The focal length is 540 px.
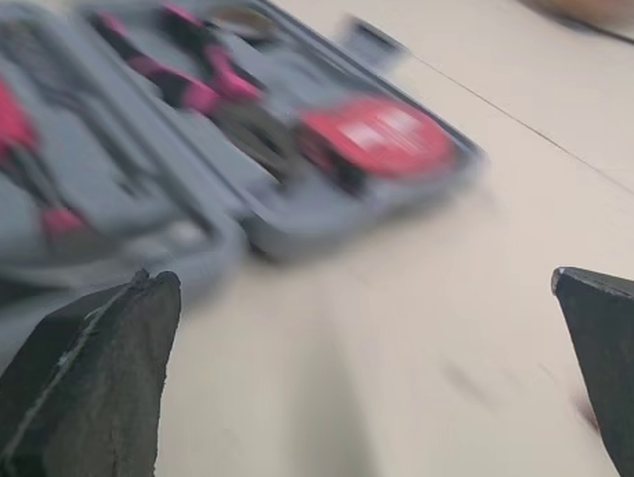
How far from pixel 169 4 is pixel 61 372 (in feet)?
0.966

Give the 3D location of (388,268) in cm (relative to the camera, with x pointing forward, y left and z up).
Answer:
(20.9, -2.8, -1.2)

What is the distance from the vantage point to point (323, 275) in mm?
200

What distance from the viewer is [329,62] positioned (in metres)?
0.305

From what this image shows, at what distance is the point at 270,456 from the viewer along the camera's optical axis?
0.145m

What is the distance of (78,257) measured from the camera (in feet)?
0.540

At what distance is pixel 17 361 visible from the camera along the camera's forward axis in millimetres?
64

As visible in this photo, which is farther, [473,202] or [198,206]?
[473,202]

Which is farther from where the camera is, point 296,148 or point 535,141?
point 535,141

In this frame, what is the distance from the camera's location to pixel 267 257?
7.98 inches

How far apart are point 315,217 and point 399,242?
0.042 metres

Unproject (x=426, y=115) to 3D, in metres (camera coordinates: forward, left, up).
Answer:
(0.257, -0.052, 0.059)

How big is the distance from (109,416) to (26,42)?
0.250 metres

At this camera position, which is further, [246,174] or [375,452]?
[246,174]

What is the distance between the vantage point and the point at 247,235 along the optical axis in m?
0.197

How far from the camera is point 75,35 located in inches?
10.24

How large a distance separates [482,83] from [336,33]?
0.110 metres

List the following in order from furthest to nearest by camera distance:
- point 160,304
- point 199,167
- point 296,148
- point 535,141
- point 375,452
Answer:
1. point 535,141
2. point 296,148
3. point 199,167
4. point 375,452
5. point 160,304

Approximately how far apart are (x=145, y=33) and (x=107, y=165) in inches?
5.44

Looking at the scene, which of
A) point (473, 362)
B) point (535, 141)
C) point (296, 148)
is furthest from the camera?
point (535, 141)

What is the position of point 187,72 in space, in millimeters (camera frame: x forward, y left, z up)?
(274, 65, 84)

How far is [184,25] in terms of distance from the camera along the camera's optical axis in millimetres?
295

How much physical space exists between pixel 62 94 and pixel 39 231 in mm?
89
